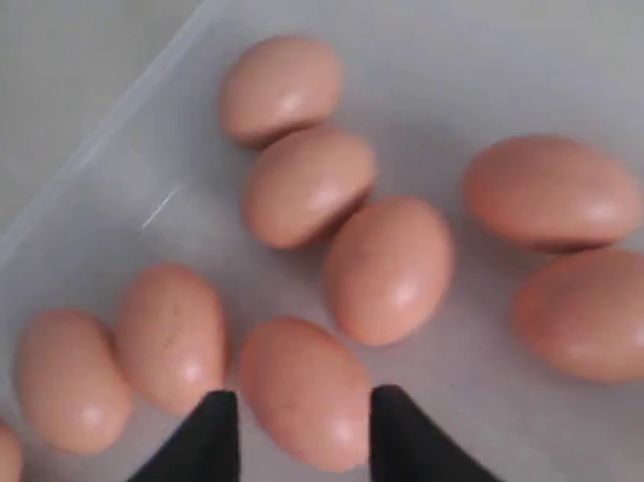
Operator: Tell the distance of the fingers tips to the brown egg located at (x=389, y=259). In metres, please. Use a full sentence.
Robot: The gap from the gripper tips to the brown egg located at (x=389, y=259) is around 0.091 m.
